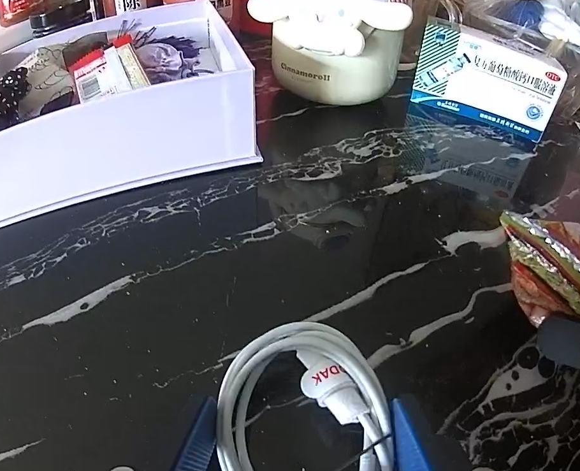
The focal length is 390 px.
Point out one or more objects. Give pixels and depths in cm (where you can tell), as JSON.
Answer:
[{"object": "black marble table", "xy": [55, 329], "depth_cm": 15.0}, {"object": "coiled white charging cable", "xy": [310, 444]}, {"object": "white box", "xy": [80, 138], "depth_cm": 18.1}]

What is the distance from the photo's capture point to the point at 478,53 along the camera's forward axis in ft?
0.846

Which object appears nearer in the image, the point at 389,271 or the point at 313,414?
the point at 313,414

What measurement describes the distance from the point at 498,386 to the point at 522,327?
3.6 cm

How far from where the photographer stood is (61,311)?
0.157 meters

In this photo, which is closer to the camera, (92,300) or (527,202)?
(92,300)

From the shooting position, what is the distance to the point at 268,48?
1.261 ft

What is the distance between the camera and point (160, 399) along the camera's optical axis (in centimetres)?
13.2

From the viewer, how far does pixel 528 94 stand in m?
0.262

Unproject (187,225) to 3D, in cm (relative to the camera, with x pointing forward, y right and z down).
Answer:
(19.5, -5.2, -0.6)

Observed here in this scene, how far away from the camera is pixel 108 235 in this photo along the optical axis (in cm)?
19.0

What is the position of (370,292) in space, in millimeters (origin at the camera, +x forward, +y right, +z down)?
(169, 36, 25)

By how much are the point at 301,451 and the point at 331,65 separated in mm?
232

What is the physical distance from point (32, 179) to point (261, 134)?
0.147 m

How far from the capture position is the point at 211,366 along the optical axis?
143 mm

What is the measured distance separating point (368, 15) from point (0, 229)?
257 mm

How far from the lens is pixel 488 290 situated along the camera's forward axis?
173 millimetres

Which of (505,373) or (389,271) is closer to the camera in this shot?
(505,373)
